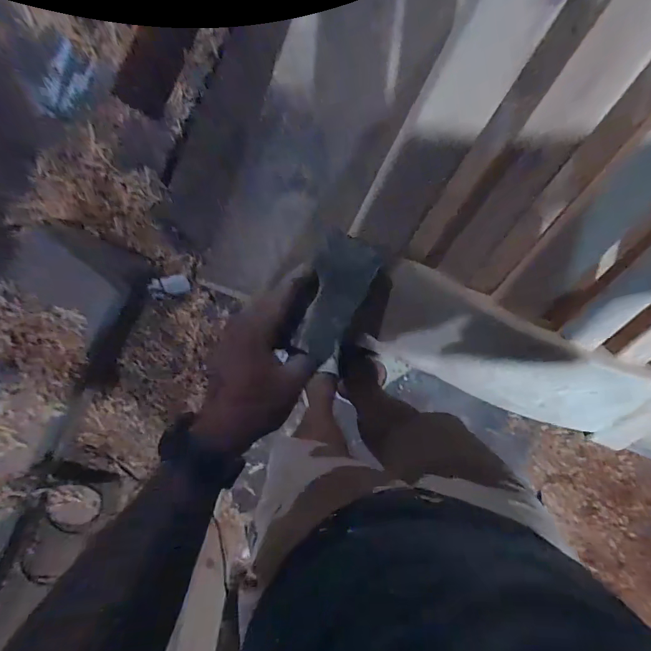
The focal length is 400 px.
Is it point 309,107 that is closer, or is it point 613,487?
point 309,107

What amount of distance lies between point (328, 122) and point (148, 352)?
3.470ft

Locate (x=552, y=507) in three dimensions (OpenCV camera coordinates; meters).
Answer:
(0.825, 0.662, 1.464)

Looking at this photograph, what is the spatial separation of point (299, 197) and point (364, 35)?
167 mm

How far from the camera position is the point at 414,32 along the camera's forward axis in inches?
15.49

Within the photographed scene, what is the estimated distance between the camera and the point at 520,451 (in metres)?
1.403

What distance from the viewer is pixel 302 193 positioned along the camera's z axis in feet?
1.394

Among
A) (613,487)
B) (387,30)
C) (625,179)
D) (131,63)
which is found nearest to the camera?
(625,179)

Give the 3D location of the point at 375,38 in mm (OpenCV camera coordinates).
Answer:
(49, -283, 398)

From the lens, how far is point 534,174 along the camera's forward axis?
30.8 cm

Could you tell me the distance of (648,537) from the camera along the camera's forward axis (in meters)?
1.583

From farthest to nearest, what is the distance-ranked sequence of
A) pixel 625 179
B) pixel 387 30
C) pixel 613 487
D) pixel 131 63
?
pixel 613 487, pixel 131 63, pixel 387 30, pixel 625 179

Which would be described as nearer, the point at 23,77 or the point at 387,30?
the point at 387,30

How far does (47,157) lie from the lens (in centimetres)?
113.2

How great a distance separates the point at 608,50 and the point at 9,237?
4.662 ft

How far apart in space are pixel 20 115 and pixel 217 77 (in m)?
0.597

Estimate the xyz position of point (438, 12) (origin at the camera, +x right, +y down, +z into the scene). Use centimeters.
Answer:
(10.8, -29.8, 38.4)

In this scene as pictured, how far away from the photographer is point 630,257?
0.336m

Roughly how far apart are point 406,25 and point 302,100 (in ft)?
0.400

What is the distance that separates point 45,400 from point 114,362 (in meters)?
0.253

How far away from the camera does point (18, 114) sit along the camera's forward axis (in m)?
1.118

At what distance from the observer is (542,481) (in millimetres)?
1433
